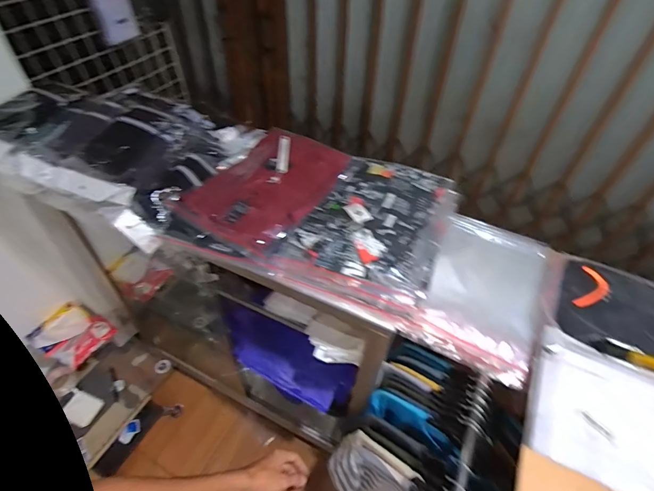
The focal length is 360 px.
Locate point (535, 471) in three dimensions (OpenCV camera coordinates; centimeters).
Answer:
(32.1, 34.7, 54.7)

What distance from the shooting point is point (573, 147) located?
1552 mm

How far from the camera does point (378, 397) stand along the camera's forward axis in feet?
3.049

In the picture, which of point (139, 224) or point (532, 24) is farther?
point (532, 24)

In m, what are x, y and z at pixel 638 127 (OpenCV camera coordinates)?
(1.175, -0.447, 1.341)

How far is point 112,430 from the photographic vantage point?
1202 millimetres

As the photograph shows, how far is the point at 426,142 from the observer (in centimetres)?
181.8

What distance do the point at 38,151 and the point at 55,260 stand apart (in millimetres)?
639

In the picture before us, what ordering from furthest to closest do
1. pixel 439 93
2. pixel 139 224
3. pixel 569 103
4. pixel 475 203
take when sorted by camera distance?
pixel 475 203 > pixel 439 93 > pixel 569 103 > pixel 139 224

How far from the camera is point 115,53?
1.180m

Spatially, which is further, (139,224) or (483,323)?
(483,323)

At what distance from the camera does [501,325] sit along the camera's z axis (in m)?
0.856

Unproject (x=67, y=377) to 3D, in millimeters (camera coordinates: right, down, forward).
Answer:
(-887, 452, 1216)

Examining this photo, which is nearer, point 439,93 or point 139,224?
point 139,224

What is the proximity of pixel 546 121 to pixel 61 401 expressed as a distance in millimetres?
2120

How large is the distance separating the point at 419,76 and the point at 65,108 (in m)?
1.384

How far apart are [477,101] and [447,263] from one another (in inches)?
38.94

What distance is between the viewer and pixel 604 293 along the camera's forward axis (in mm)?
811

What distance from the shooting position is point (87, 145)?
725 millimetres

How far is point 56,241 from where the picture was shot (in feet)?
3.835

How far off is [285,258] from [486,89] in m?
1.347

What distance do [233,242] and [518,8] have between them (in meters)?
1.380

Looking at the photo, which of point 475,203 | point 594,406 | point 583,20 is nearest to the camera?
point 594,406
